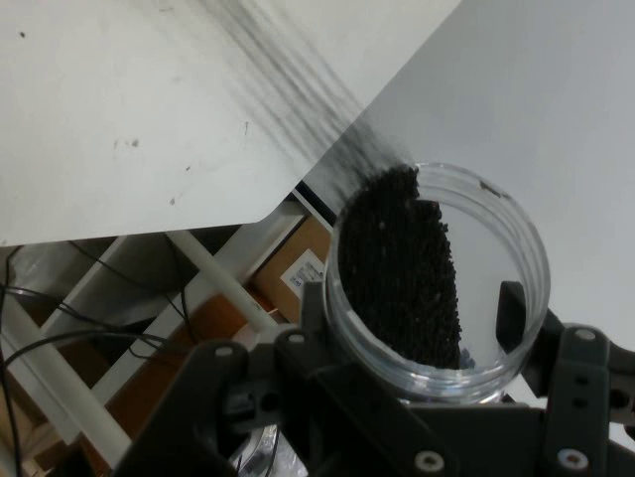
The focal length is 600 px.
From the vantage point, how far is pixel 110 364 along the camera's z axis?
6.054 ft

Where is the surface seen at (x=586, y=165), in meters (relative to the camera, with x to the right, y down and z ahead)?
(0.451, -0.122, 1.018)

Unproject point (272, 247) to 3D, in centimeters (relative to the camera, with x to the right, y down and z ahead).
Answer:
(-10.7, 2.3, 139.2)

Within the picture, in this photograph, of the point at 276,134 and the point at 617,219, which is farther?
the point at 617,219

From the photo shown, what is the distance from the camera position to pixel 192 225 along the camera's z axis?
0.668 m

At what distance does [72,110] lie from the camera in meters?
0.377

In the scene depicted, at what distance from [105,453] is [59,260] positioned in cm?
86.3

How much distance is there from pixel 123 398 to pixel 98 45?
3.978 ft

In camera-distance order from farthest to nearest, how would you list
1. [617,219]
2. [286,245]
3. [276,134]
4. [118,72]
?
[286,245]
[617,219]
[276,134]
[118,72]

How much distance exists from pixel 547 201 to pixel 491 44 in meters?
0.295

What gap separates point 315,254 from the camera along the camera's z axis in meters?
1.400

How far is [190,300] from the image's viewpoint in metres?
1.331

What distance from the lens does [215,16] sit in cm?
40.9

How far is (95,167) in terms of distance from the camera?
44.2cm

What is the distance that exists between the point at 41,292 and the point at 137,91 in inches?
52.65

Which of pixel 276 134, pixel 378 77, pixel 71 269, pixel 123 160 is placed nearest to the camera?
pixel 123 160

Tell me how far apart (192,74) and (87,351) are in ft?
5.154

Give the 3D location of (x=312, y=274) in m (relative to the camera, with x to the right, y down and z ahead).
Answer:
(-0.015, 0.086, 1.407)

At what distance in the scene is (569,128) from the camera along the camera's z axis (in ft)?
3.330

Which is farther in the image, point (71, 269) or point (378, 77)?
point (71, 269)

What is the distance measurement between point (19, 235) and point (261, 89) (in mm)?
234

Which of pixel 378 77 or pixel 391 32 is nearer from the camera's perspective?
pixel 391 32

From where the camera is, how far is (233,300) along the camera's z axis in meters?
1.225
